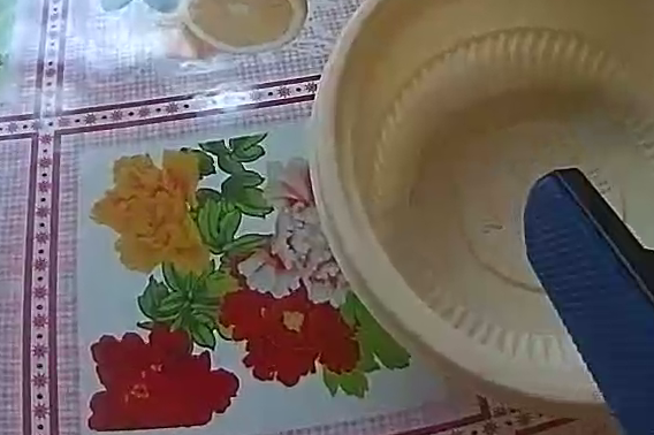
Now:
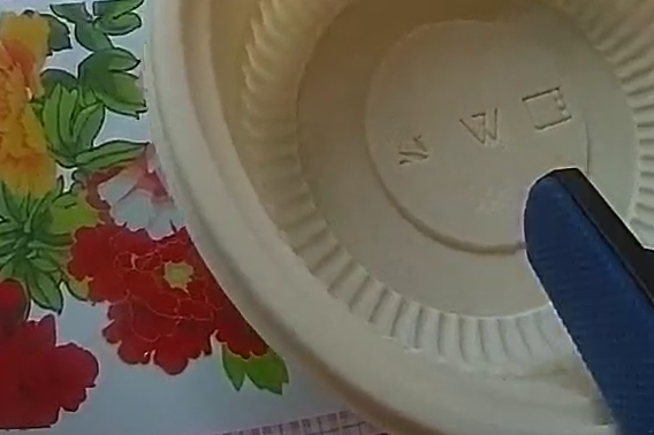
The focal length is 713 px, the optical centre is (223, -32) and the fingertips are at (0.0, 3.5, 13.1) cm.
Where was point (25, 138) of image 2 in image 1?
[187, 235]
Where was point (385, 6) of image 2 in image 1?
[466, 121]
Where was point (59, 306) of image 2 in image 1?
[212, 345]
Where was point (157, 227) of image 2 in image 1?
[278, 289]
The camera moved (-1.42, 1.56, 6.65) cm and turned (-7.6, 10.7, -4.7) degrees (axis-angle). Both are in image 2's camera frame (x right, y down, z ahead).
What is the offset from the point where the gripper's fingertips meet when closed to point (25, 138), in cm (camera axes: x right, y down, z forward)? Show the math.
Match in image 1: (187, 235)
Lens distortion: too large to triangulate
Depth: about 14.1 cm
Right of the camera: about -4.1 cm
Down from the camera: about 3.5 cm
Offset = (right, down, depth) - fingertips = (-4.1, 3.5, 14.1) - (0.0, 3.5, 13.1) = (-4.1, 0.0, 1.0) cm
If I closed now, would that point be between the fingertips? maybe
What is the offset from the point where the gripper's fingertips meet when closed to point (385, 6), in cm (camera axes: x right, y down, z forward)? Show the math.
Match in image 1: (466, 121)
Lens distortion: too large to triangulate
Depth: about 16.1 cm
Right of the camera = (x - centre x) * depth / focal length = (385 - 223) * 16.1 / 713 = 3.7 cm
Down from the camera = (y - centre y) * depth / focal length = (6 - (-32)) * 16.1 / 713 = 0.9 cm
Offset = (right, down, depth) - fingertips = (3.7, 0.9, 16.1) - (0.0, 3.5, 13.1) = (3.7, -2.6, 3.0) cm
If I closed now, would that point be between the fingertips? no
